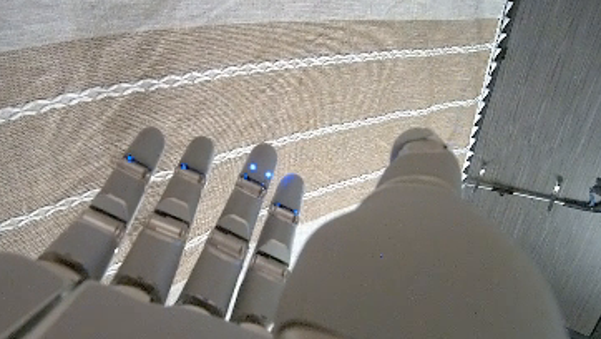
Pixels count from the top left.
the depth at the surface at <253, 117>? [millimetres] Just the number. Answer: 558
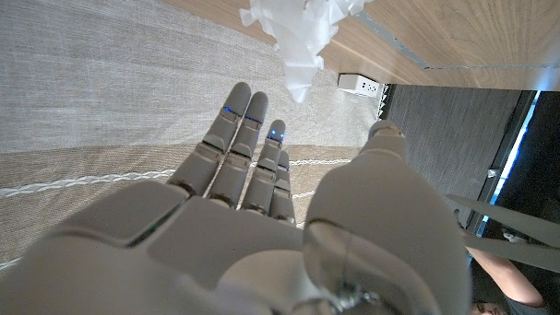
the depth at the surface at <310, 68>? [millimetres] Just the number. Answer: 153
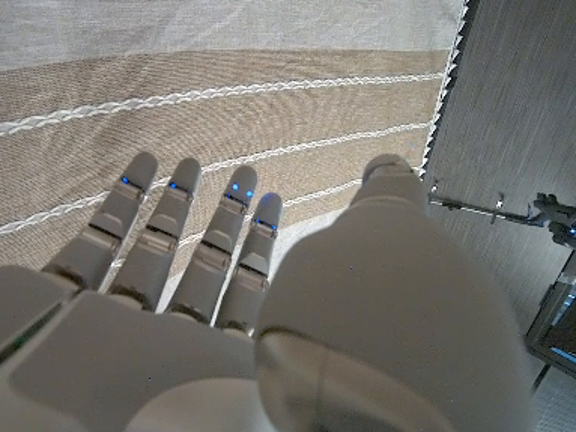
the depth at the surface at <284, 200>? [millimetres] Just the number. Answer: 707
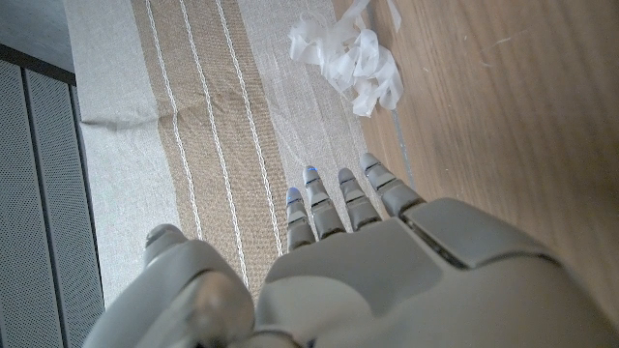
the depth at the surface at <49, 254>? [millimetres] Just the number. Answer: 1037
